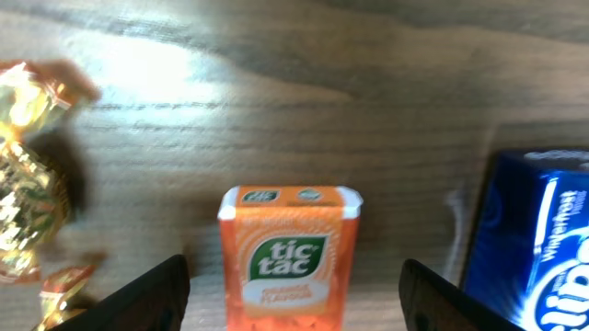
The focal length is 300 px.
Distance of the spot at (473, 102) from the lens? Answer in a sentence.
From the lens, the spot at (473, 102) is about 9.3 cm away.
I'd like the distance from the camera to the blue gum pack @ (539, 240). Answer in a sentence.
Measured from the camera, the blue gum pack @ (539, 240) is 8.1 cm away.
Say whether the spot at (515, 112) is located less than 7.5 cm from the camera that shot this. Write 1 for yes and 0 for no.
0
